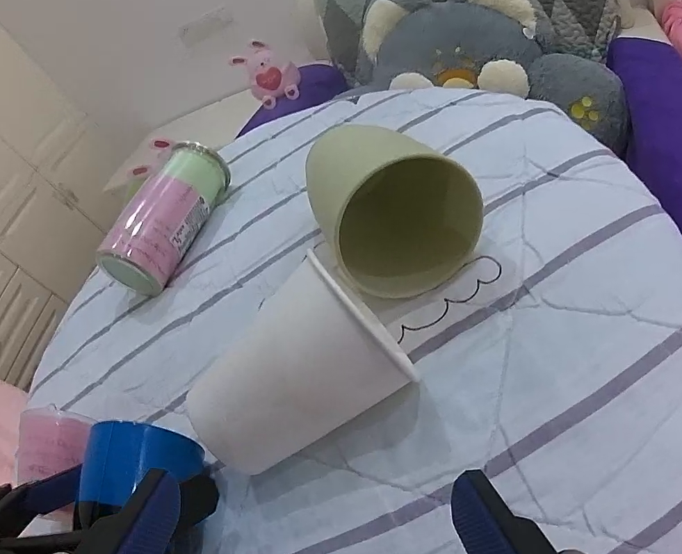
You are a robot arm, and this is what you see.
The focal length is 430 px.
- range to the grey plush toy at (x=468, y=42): 27.3 inches
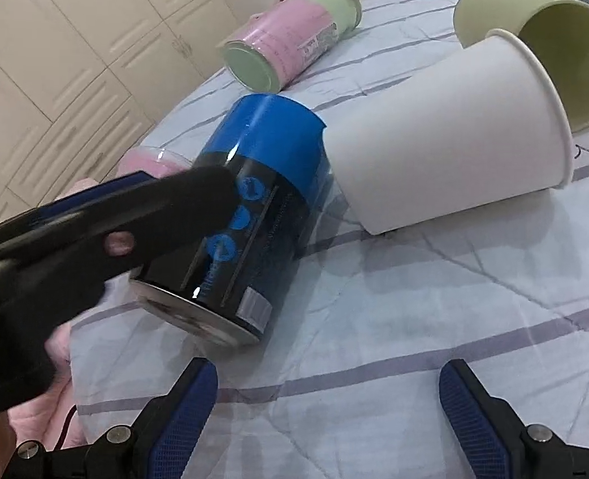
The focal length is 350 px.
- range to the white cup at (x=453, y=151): 4.1 inches
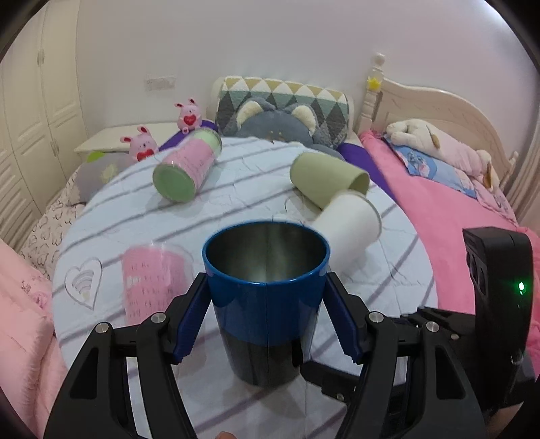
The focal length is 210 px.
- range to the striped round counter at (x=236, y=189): 12.3 inches
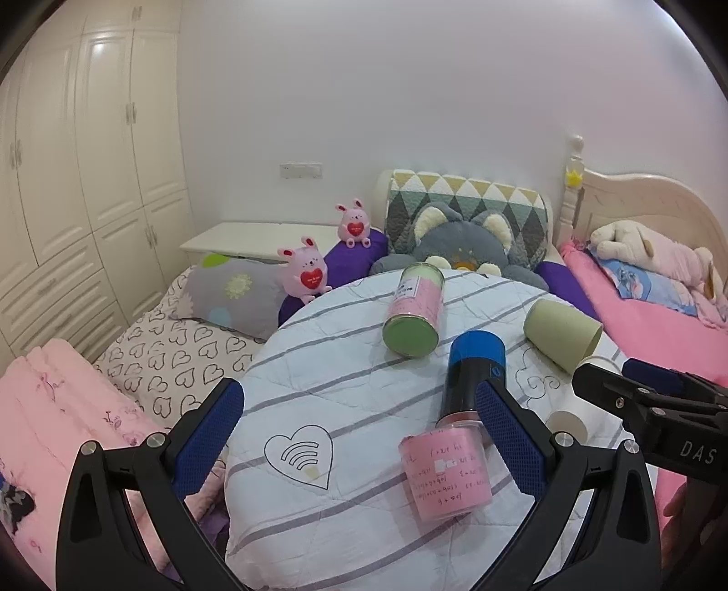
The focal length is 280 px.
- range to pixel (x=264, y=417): 10.1 inches
